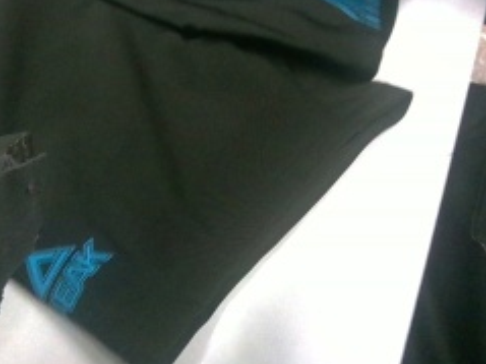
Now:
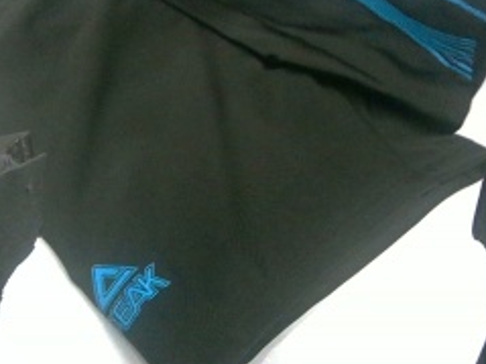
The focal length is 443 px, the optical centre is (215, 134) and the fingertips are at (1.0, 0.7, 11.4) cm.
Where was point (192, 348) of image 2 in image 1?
[143, 317]
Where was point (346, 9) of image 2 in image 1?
out of view
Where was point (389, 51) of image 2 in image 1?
[303, 12]
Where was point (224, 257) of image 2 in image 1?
[164, 221]
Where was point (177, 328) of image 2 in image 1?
[125, 300]
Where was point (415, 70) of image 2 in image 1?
[330, 26]
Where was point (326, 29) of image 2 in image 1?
out of view
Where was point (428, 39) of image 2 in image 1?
out of view
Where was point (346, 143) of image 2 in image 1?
[274, 100]
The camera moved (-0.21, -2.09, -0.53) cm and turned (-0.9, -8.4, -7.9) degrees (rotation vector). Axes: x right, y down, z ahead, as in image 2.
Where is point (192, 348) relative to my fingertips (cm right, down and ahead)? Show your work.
In image 1: (143, 317)
Lens distortion: small
With the camera's turn undone = (143, 317) rotated by (0.9, 8.4, 7.9) degrees = (185, 299)
Parallax in y = 299 - 348 = -49 px
Pixels from centre = 299 - 134 = 165 px
Depth = (focal length · move down - pixels from centre · move ahead) / parallax = (443 · (-2.09) - 165 · (-0.53)) / (-49) = (-925.87 - (-87.45)) / (-49) = -838.42 / (-49) = 17.1 cm
Right of the camera = (x - centre x) · depth / focal length = (192 - 215) · 17.1 / 443 = -0.9 cm
Down from the camera = (y - centre y) · depth / focal length = (348 - 134) · 17.1 / 443 = 8.3 cm
Offset = (right, down, depth) - fingertips = (-0.9, 8.3, 17.1) - (1.0, 0.7, 11.4) = (-1.9, 7.6, 5.7) cm
Between the fingers? no
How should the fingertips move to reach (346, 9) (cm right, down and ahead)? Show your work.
In image 1: out of view, so can't triangulate
Estimated depth ≈ 31.3 cm
Right of the camera = (x - centre x) · depth / focal length = (346 - 215) · 31.3 / 443 = 9.3 cm
Down from the camera = (y - centre y) · depth / focal length = (9 - 134) · 31.3 / 443 = -8.8 cm
Offset = (right, down, depth) - fingertips = (9.3, -8.8, 31.3) - (1.0, 0.7, 11.4) = (8.3, -9.5, 19.9) cm
Between the fingers? no
